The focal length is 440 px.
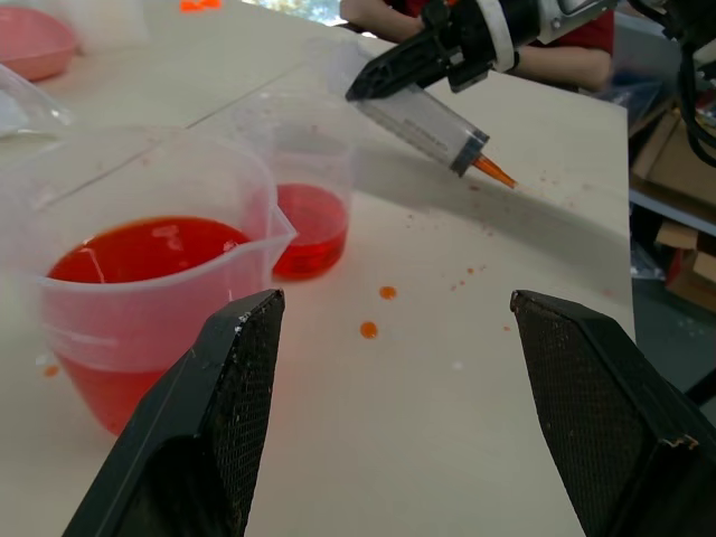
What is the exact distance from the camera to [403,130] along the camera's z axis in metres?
0.31

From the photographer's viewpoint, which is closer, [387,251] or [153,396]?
[153,396]

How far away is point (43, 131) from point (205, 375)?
0.37 meters

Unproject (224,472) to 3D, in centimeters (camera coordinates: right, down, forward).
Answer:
(-1.9, 2.9, 6.3)

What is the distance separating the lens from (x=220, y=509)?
0.210ft

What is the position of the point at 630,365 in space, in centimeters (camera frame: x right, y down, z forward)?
(4.2, 1.5, 6.7)

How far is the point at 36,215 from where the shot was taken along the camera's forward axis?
168 mm

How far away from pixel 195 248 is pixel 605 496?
176 millimetres

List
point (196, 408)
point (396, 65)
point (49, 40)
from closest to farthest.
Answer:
point (196, 408) < point (396, 65) < point (49, 40)

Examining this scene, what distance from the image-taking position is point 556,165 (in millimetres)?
422

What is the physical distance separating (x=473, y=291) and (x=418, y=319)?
0.05m

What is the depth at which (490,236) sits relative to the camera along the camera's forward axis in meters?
0.33

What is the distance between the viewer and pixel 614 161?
0.45 m

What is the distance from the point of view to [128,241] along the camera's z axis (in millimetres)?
194

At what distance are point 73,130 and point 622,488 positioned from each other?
1.391 ft

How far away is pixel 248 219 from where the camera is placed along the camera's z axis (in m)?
0.19

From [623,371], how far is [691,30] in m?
0.30

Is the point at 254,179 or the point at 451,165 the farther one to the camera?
the point at 451,165

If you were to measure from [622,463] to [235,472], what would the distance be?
57mm

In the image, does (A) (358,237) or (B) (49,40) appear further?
(B) (49,40)

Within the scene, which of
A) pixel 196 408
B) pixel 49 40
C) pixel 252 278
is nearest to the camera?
pixel 196 408

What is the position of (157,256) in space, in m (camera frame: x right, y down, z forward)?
(-0.089, -0.006, 0.195)

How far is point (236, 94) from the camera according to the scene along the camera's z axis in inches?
17.20
